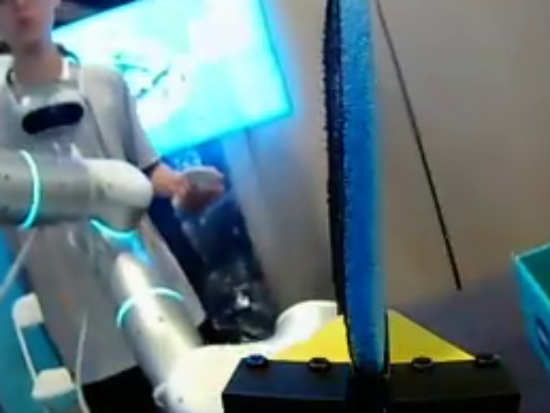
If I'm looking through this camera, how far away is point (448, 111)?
The depth is 164.5 centimeters.
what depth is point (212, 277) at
It's about 235.3 centimeters away.
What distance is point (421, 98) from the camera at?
Roughly 168.2 centimeters from the viewpoint.
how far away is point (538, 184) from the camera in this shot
Depth: 155.0 centimeters.
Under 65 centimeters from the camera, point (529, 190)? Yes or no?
no
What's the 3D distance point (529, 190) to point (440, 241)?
Close to 45.0 centimeters.
